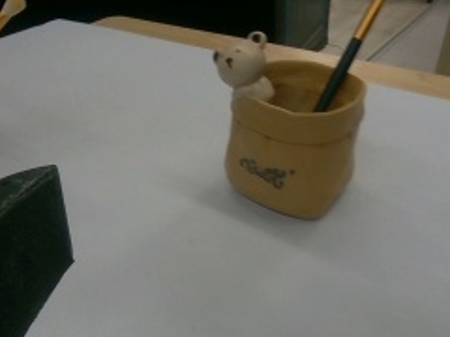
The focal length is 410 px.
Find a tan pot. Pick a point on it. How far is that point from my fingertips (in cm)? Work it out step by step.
Where the fingertips would meet: pixel (273, 220), depth ≈ 11.2 cm
Tan pot: pixel (289, 152), depth ≈ 23.0 cm
Ahead = object depth - fingertip depth = 23.0 - 11.2 = 11.8 cm
Right of the fingertips ≈ 1.9 cm
Down from the fingertips ≈ -2.9 cm
Total distance = √(ahead² + right² + down²) = √(11.8² + 1.9² + (-2.9)²) = 12.3 cm
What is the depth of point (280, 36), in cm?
159.1
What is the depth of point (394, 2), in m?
2.945
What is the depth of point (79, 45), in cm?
53.4
